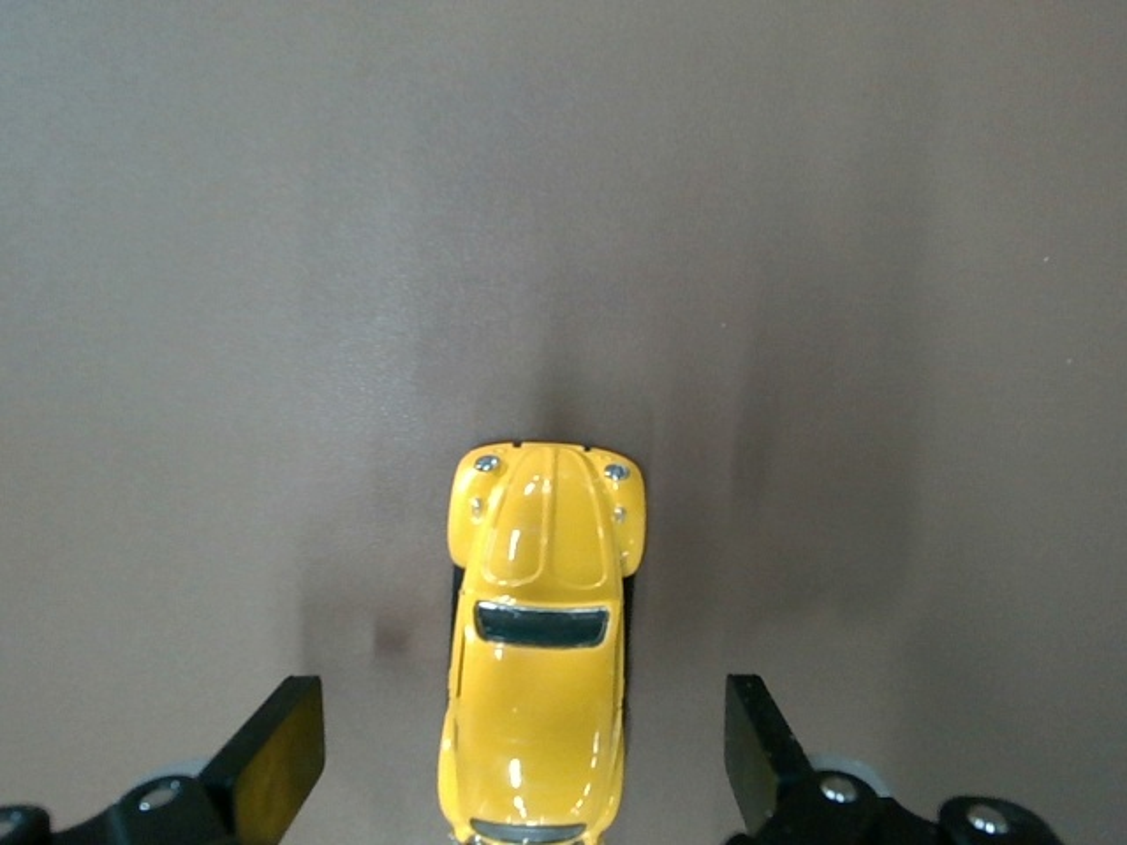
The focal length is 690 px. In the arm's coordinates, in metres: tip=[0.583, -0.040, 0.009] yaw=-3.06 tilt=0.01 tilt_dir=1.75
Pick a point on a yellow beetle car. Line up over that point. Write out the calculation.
Yellow beetle car: pixel (546, 532)
Spot straight below the gripper: (526, 688)
Gap right in the picture ≈ 0.006 m
Gap up in the picture ≈ 0.040 m
Picture right, in the arm's axes = (cos(yaw), sin(yaw)) = (cos(-3.06), sin(-3.06)) = (-0.997, -0.082)
Picture up, in the arm's axes = (-sin(yaw), cos(yaw)) = (0.082, -0.997)
Move = gap right × picture right + gap up × picture up = 0.006 × (-0.997, -0.082) + 0.040 × (0.082, -0.997) = (-0.003, -0.040) m
New position = tip + move = (0.583, -0.040) + (-0.003, -0.040) = (0.580, -0.080) m
Distance to move = √((-0.003)² + (-0.040)²) = 0.040 m
Already lined up (within 0.02 m)? 0.040 ≥ 0.02, so no
